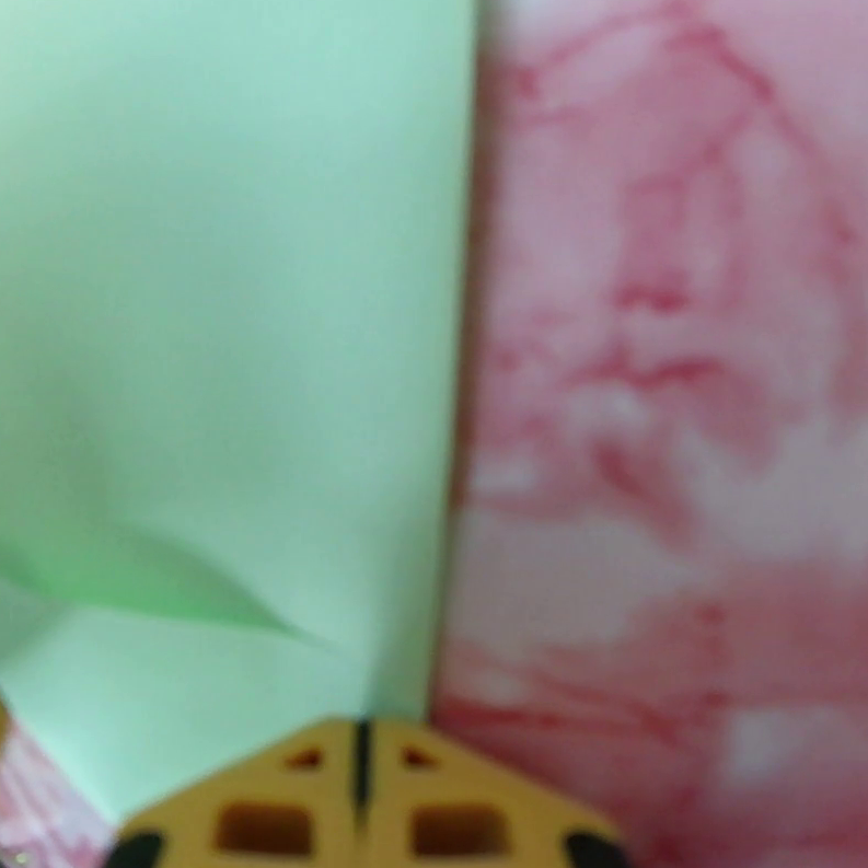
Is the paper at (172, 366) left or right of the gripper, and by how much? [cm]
Left by 3 centimetres
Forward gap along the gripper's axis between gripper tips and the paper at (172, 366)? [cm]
3 centimetres
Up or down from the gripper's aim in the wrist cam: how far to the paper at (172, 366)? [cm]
Up by 5 centimetres
